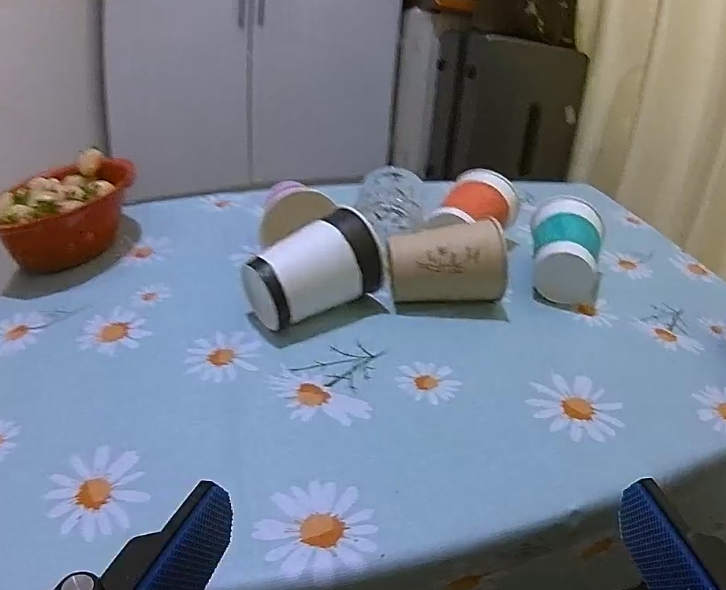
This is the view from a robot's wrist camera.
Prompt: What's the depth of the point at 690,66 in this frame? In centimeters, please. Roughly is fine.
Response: 89 centimeters

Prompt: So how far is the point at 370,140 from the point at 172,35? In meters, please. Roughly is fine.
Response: 0.82 meters

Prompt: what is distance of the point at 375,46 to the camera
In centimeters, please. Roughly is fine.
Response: 155 centimeters

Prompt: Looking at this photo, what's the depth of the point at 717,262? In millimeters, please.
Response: 914 millimeters

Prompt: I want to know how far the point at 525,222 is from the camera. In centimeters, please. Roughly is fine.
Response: 55 centimeters

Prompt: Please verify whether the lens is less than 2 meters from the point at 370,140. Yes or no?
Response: Yes

